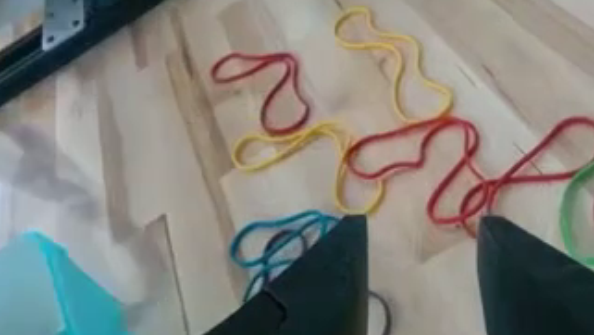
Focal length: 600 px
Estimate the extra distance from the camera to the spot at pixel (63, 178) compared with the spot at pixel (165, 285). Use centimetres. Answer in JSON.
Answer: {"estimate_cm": 12.6}
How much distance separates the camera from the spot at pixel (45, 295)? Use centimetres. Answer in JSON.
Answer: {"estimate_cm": 38.4}
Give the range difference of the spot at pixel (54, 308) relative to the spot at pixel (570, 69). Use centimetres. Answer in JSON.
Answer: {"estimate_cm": 6.7}
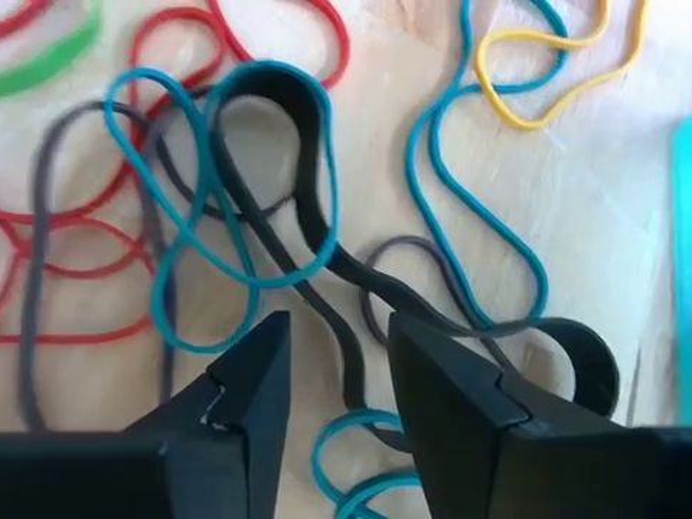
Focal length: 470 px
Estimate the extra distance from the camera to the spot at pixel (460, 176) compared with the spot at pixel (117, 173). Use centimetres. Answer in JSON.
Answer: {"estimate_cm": 3.7}
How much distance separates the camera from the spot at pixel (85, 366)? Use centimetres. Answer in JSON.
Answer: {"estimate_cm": 10.7}
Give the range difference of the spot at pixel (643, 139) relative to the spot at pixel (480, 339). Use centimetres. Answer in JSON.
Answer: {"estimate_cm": 3.9}
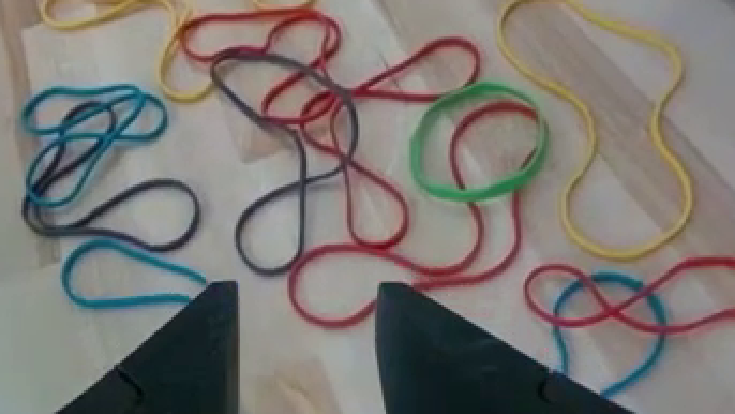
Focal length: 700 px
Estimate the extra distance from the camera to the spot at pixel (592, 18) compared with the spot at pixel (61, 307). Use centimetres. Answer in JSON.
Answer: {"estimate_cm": 6.4}
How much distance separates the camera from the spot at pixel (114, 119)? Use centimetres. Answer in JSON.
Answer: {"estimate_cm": 31.7}
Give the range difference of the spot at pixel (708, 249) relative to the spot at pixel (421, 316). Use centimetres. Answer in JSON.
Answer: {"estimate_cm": 17.8}
